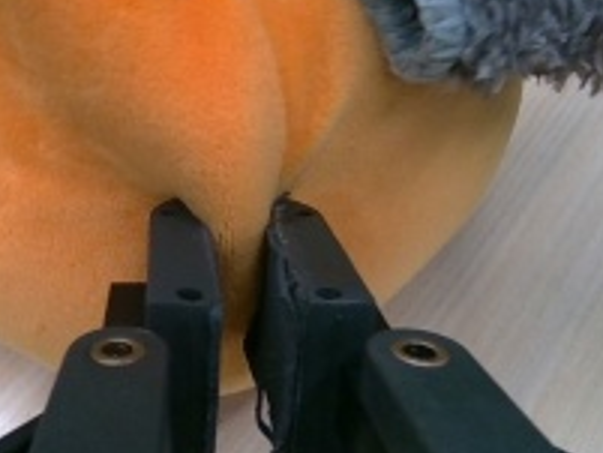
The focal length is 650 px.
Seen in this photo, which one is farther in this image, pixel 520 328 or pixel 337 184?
pixel 520 328

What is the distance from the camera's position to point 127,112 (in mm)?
87

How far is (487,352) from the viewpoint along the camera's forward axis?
0.18 meters

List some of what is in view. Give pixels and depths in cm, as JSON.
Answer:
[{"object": "orange plush toy", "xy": [169, 85], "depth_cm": 8.9}]

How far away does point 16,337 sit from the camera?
11.4cm

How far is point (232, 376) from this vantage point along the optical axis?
0.350ft

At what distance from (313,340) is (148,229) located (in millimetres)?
34

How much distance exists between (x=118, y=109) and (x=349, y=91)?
0.04 m

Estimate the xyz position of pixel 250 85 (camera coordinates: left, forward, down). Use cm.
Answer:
(0.7, 8.8, -1.9)

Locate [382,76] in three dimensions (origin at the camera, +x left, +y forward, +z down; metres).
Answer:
(-0.014, 0.120, -0.027)

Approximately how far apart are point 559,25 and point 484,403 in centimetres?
6.3

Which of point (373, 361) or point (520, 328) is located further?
point (520, 328)

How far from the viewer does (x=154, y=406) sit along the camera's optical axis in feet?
0.20

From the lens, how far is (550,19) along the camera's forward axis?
10.5 centimetres

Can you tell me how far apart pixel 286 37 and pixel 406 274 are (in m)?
0.07

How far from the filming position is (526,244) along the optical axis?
205 mm

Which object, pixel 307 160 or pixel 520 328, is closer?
pixel 307 160

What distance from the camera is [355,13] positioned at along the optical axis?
113 millimetres
